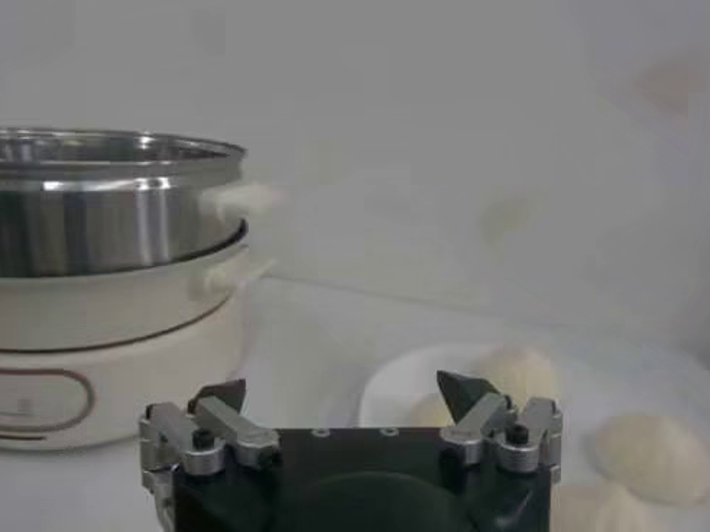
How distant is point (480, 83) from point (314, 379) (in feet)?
1.348

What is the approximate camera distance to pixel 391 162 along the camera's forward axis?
650mm

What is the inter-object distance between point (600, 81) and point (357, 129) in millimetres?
294

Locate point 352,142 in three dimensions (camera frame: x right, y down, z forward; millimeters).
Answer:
(-5, -167, 652)

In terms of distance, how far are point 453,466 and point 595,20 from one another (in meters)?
0.588

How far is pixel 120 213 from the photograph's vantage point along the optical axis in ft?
0.966

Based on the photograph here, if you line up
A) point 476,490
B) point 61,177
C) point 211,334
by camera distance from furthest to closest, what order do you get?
point 211,334 → point 61,177 → point 476,490

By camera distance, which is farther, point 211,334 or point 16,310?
point 211,334

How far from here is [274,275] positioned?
28.62 inches

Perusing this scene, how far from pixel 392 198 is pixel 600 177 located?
258mm

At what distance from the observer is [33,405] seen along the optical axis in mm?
311

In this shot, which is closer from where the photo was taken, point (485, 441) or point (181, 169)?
point (485, 441)

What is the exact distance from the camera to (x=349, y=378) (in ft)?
1.659

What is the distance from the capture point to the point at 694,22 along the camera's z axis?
1.803 ft

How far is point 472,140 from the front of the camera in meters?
0.624

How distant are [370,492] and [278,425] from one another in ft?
0.977

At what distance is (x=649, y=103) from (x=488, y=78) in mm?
185

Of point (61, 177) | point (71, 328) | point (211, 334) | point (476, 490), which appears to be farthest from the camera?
point (211, 334)

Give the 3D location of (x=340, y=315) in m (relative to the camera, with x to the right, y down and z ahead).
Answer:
(-0.021, 0.068, 0.649)

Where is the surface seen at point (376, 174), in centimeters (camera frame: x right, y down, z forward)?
(2.8, -12.5, 65.8)

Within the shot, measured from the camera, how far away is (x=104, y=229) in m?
0.291

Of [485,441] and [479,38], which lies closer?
[485,441]

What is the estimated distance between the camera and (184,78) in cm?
68.6
